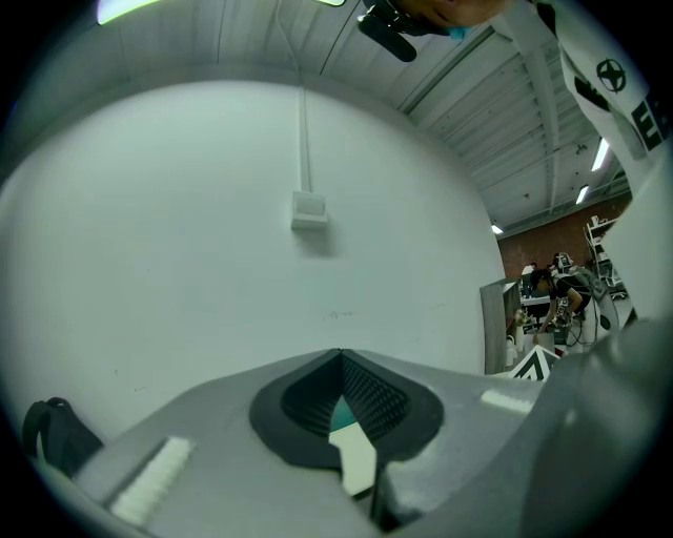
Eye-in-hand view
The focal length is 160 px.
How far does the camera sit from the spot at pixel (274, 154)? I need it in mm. 393 millimeters, roughly.
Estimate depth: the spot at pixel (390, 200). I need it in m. Close to 0.56 meters.
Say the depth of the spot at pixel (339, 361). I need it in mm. About 100 millimeters from the camera.
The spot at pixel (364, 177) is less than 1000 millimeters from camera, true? yes
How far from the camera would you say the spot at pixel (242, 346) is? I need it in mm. Depth: 277 millimeters.
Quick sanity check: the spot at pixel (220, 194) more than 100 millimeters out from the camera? yes
